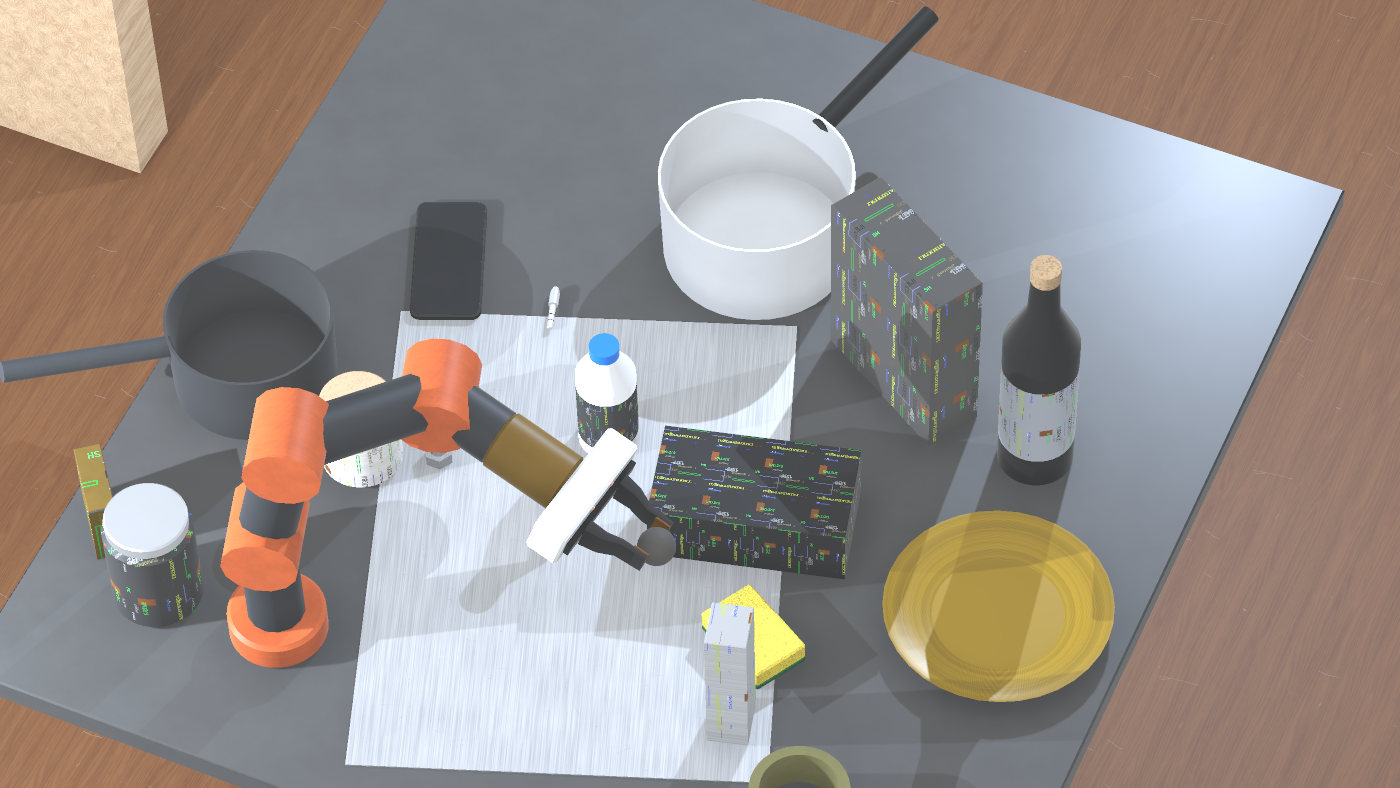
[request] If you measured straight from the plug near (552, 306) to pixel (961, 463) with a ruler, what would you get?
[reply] 45 centimeters
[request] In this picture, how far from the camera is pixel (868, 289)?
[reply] 502 centimeters
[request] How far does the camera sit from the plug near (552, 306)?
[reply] 519 centimeters
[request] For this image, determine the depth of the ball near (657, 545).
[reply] 478 centimeters
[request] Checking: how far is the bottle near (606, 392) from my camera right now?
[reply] 500 centimeters
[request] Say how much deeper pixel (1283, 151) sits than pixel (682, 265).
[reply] 93 centimeters
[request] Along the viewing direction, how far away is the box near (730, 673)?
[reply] 478 centimeters
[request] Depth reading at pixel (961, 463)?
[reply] 508 centimeters
